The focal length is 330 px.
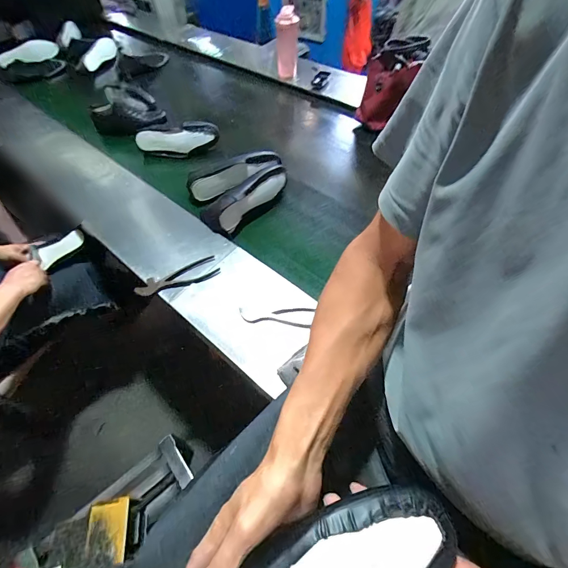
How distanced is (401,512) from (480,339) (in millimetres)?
169

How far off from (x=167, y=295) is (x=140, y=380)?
704 mm

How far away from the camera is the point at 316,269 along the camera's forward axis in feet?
2.721

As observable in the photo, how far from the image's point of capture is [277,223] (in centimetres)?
92.2

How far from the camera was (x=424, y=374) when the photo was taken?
1.083 feet

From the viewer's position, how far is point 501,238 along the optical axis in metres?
0.233

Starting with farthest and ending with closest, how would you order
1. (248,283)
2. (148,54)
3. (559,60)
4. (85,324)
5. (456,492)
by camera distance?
(148,54)
(85,324)
(248,283)
(456,492)
(559,60)

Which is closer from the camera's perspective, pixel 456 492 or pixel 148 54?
pixel 456 492

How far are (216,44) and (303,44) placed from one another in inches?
25.79

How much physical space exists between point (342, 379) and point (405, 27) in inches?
73.68

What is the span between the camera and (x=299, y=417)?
34.2cm

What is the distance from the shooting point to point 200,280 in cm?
79.0

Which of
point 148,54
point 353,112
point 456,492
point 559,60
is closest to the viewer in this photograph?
point 559,60

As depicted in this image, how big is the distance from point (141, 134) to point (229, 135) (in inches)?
13.87

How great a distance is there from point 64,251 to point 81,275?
0.291ft

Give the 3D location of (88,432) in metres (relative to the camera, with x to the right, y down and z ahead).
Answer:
(-0.721, 0.546, 1.214)

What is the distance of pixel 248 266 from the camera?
31.91 inches

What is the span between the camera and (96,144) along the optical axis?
3.688ft

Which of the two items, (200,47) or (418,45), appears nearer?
(418,45)

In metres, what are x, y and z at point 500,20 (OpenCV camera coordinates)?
(0.125, -0.153, 0.196)

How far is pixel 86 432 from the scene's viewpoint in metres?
1.211

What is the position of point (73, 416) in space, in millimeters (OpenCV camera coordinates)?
(-766, 480, 1192)
